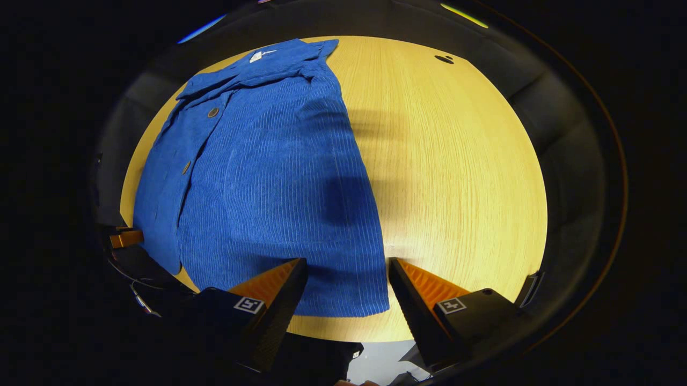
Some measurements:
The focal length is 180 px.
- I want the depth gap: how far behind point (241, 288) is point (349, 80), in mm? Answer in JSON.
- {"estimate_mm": 113}
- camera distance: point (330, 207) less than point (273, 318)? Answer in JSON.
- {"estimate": false}
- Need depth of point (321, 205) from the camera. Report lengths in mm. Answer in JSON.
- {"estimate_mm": 143}
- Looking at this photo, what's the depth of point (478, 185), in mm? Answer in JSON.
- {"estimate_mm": 151}
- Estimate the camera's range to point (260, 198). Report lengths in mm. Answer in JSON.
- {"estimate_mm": 142}
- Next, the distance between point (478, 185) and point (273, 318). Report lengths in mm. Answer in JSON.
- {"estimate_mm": 226}
